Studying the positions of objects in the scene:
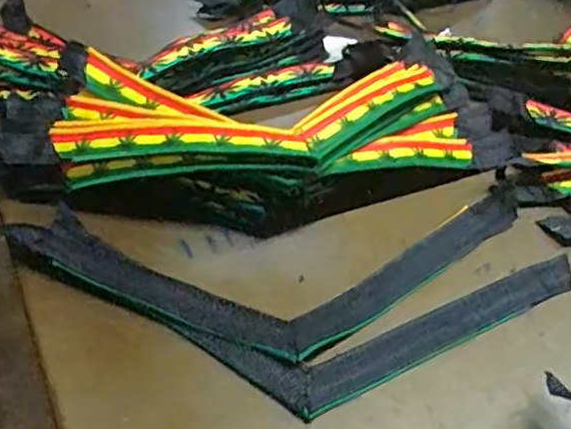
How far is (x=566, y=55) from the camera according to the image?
564mm

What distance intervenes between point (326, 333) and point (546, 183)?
22.2 centimetres

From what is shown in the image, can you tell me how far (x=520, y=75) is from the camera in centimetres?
57.4

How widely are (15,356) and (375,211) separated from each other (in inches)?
35.47

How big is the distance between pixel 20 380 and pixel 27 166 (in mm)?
811

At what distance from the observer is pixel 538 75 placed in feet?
1.883

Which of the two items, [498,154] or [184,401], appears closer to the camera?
[184,401]

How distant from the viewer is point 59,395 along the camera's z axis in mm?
356

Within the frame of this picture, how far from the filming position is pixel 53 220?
1.439 ft

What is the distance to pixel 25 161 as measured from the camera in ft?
1.431

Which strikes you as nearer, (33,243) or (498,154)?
(33,243)

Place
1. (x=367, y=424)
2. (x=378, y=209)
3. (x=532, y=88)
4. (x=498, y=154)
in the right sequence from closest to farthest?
(x=367, y=424) < (x=378, y=209) < (x=498, y=154) < (x=532, y=88)

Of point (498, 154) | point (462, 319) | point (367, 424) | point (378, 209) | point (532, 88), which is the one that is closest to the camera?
point (367, 424)

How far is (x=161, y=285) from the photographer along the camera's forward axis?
407 millimetres

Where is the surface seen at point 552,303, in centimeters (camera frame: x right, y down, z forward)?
(17.2, 5.7, 42.5)

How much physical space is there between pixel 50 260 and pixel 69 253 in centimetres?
1.3

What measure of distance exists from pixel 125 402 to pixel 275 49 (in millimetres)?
355

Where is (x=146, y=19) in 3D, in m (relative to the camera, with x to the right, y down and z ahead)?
(-0.152, -0.213, 0.717)

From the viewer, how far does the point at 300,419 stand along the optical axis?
35.4cm

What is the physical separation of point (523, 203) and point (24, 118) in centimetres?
36.6

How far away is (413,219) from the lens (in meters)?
0.469

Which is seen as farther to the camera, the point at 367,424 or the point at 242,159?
the point at 242,159

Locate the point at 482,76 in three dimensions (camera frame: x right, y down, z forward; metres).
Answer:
(0.173, -0.121, 0.580)
